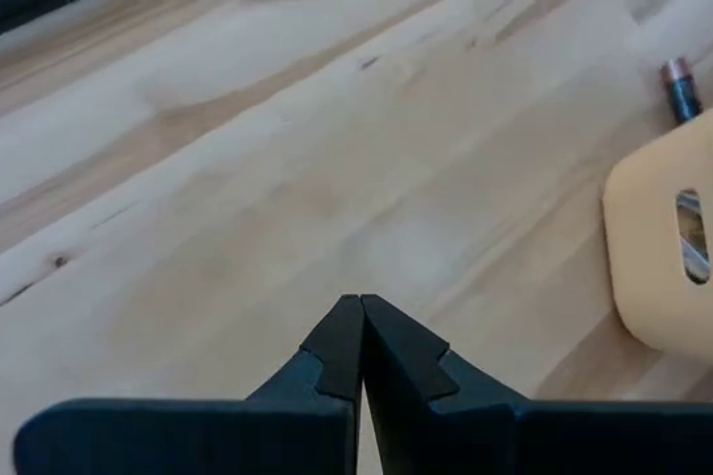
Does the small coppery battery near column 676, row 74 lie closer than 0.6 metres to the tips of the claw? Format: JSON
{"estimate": true}

